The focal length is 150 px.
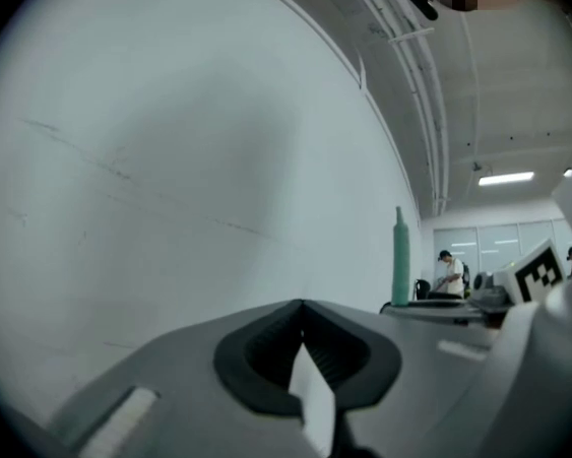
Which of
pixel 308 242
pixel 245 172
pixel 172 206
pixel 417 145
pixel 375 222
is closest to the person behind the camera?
pixel 172 206

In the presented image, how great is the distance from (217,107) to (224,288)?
0.26 m

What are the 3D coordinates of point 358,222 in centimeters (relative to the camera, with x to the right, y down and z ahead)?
(22.3, -1.9, 44.4)

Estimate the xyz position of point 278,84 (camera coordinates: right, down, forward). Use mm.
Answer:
(-20, -311, 256)

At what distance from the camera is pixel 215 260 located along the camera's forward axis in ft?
0.59

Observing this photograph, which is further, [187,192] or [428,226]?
[428,226]

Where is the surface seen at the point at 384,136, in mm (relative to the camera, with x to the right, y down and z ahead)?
(718, -687, 895)

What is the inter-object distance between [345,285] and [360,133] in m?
0.60

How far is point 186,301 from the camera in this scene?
0.502 feet

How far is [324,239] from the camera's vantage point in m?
0.33

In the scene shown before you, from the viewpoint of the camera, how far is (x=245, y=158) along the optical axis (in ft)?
0.69

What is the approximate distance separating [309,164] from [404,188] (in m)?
1.58

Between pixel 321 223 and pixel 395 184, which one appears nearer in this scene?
pixel 321 223

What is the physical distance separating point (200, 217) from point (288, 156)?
0.609ft

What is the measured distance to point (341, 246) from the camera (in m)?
0.37

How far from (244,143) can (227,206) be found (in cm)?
10.1

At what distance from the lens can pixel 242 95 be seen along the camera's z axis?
20.4 cm

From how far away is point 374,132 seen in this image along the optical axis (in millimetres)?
705

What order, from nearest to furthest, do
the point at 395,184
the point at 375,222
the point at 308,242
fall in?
the point at 308,242, the point at 375,222, the point at 395,184

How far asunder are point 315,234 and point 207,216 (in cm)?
20.3

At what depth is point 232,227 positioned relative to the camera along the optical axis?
0.20 metres

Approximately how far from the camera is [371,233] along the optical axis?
51.9 centimetres
